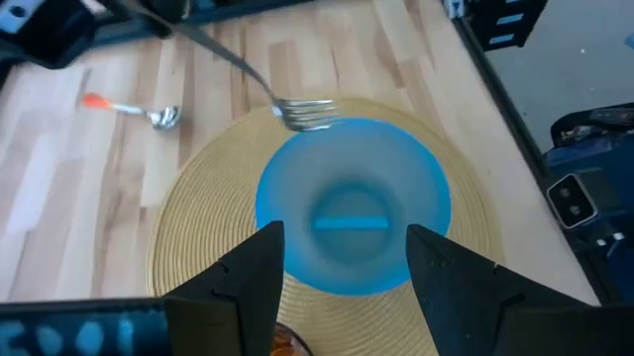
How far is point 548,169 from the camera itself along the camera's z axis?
1.115ft

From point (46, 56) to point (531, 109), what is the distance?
1.534 m

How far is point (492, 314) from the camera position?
2.44 inches

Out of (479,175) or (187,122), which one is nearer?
(479,175)

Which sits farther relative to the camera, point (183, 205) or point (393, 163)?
point (183, 205)

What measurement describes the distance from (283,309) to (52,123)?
0.448 m

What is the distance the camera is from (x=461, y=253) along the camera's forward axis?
81 mm

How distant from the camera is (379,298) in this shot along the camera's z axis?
0.997 feet

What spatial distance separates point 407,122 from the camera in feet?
1.285

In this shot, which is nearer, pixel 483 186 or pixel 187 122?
pixel 483 186

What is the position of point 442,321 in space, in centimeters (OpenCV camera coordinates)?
(3.1, 3.6, 8.1)

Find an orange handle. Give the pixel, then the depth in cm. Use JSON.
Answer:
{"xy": [130, 109], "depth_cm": 46.0}

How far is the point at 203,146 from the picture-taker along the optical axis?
16.17 inches

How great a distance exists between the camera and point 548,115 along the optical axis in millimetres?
1279

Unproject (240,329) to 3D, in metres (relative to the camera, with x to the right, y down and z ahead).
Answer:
(-0.016, 0.029, 0.063)

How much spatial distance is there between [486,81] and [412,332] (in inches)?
12.50

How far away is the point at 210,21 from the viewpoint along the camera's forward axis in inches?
20.91

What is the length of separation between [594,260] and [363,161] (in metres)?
0.234
